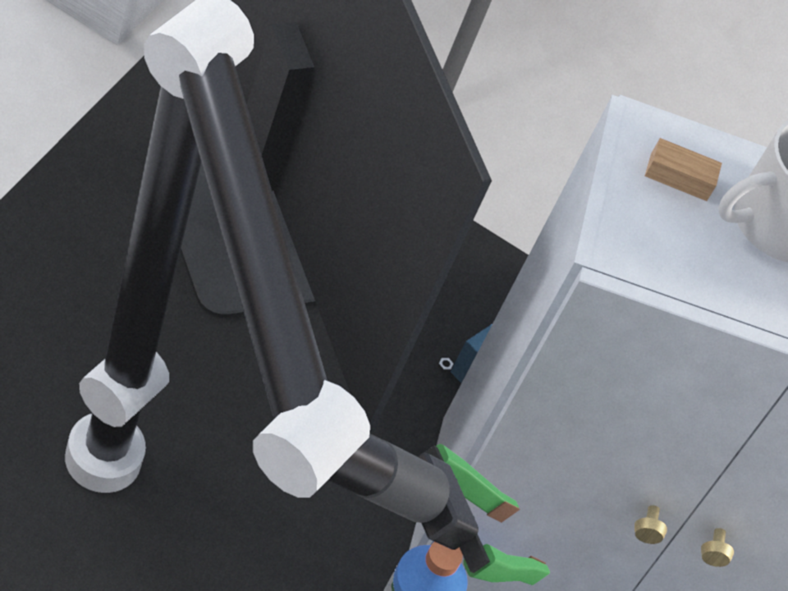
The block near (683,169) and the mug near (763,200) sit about 0.07 metres from each other.
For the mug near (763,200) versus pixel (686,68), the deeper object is pixel (686,68).
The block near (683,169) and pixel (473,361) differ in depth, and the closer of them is the block near (683,169).
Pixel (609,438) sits 1.67 metres from the camera.
